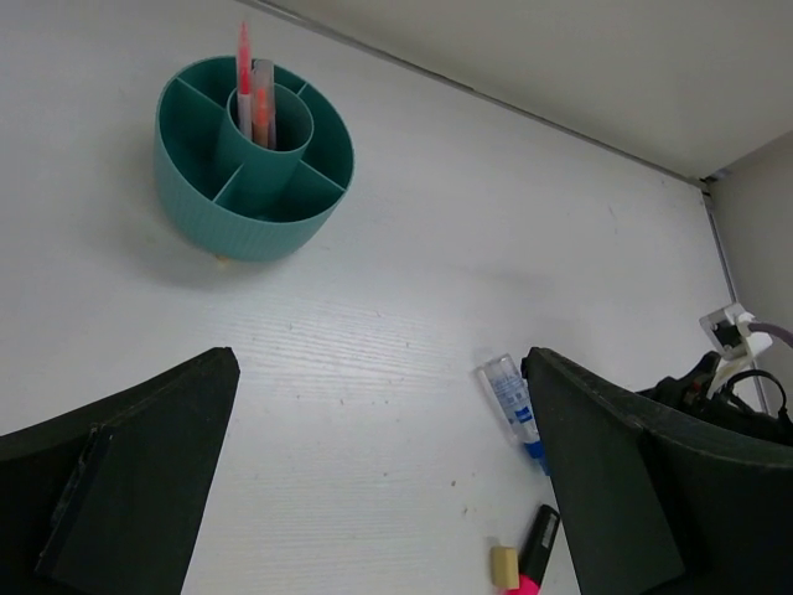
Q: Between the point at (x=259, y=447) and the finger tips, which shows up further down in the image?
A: The point at (x=259, y=447)
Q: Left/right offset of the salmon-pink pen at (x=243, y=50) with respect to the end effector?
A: Left 9.8 cm
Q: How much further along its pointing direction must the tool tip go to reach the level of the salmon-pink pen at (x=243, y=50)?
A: Approx. 25.3 cm
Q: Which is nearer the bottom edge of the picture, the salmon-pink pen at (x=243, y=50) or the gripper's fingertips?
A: The gripper's fingertips
